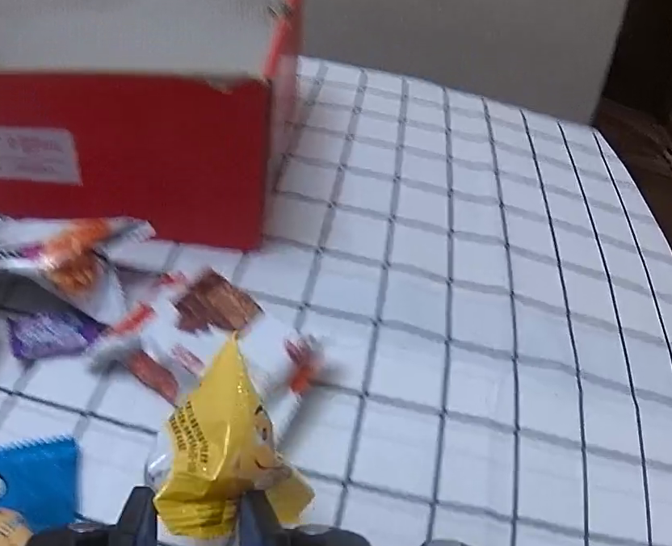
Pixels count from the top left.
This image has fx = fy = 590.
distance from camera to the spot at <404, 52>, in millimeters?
1191 mm

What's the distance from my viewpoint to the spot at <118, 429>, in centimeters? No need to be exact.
24 cm

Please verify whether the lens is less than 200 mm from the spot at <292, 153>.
no

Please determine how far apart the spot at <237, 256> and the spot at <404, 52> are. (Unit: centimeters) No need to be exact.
99 cm

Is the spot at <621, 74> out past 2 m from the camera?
yes

